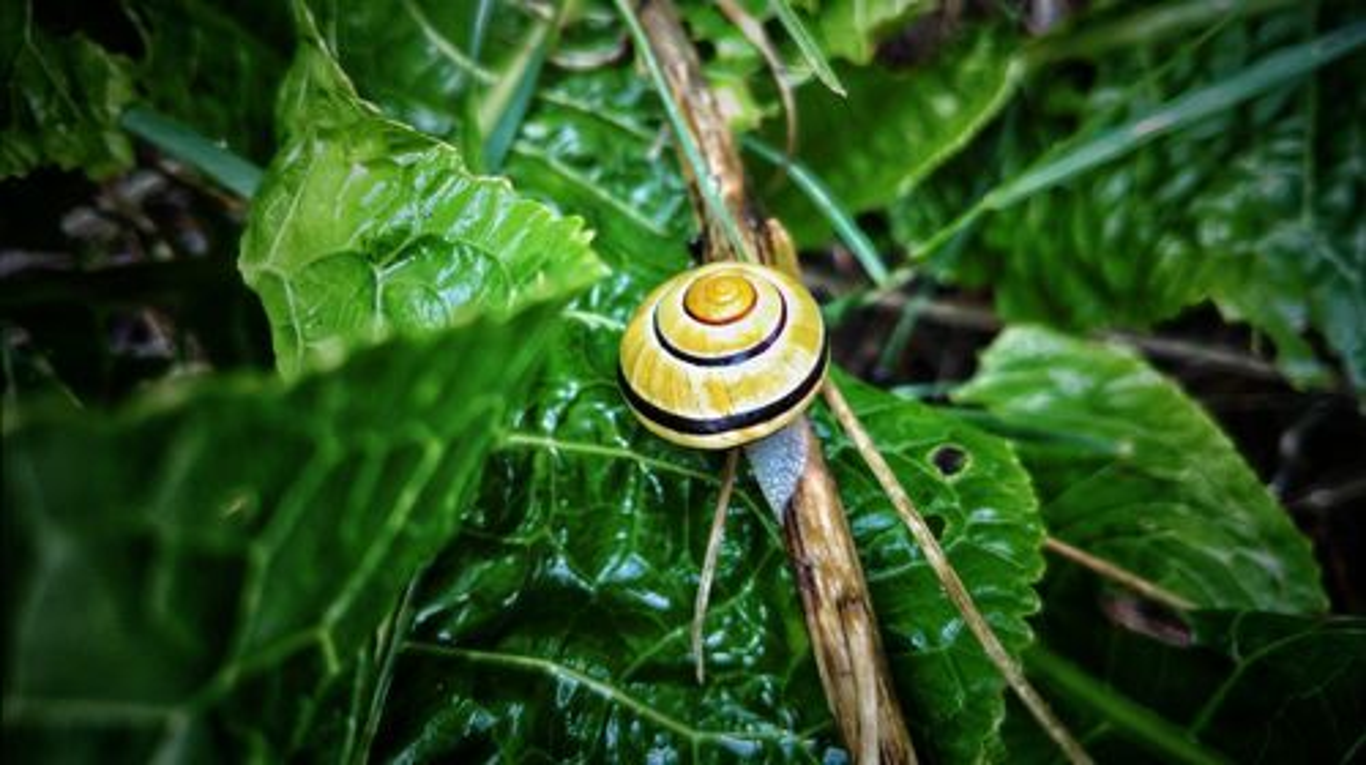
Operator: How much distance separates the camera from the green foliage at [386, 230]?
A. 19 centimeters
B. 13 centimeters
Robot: B. 13 centimeters
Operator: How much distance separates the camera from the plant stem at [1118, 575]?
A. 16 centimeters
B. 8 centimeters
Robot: A. 16 centimeters
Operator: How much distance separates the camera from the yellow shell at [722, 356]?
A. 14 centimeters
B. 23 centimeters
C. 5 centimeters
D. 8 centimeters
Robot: A. 14 centimeters
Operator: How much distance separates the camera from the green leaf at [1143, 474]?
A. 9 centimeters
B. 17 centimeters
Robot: B. 17 centimeters
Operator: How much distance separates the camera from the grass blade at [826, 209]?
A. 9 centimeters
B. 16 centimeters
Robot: B. 16 centimeters
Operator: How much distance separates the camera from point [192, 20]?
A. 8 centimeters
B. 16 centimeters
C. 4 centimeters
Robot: B. 16 centimeters
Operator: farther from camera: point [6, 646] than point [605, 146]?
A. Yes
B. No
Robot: B. No
